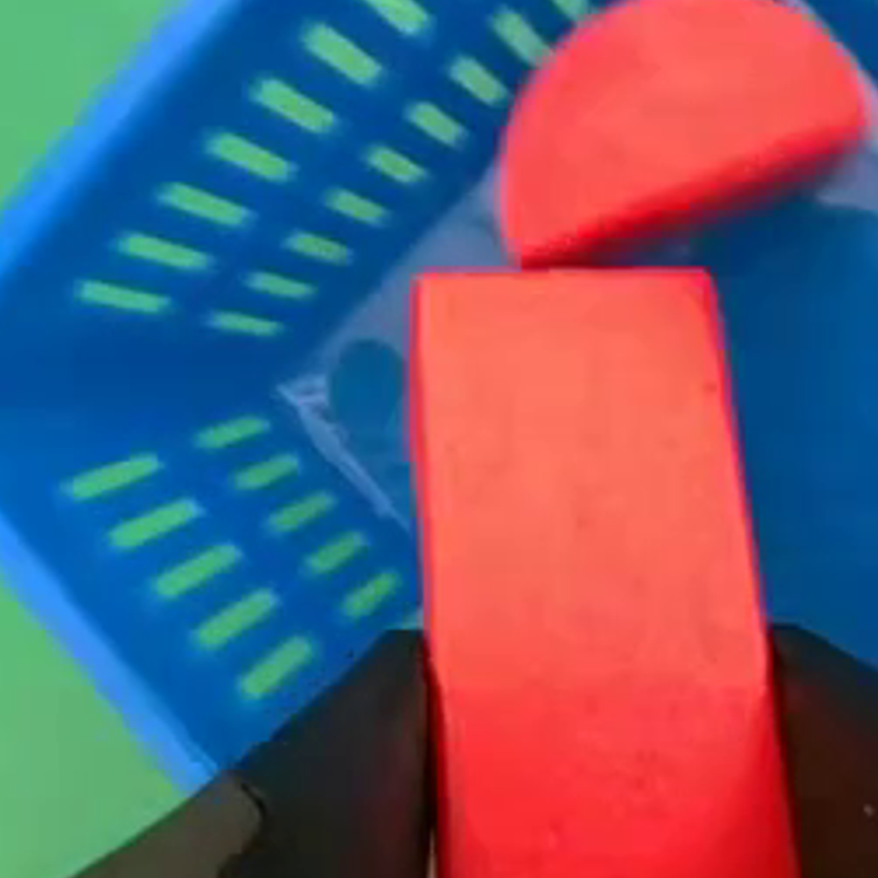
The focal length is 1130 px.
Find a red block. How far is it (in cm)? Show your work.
Position in the image: (610, 760)
Opposite edges: (429, 609), (757, 591)
Span in the image = √((757 - 429)² + (609 - 591)²) = 328 px
Physical span ≈ 2.9 cm
Distance = focal length · physical span / span in the image = 1130 · 2.9 / 328 = 10.0 cm
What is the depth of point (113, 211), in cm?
10.9
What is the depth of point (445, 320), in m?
0.108
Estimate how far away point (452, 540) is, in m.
0.101
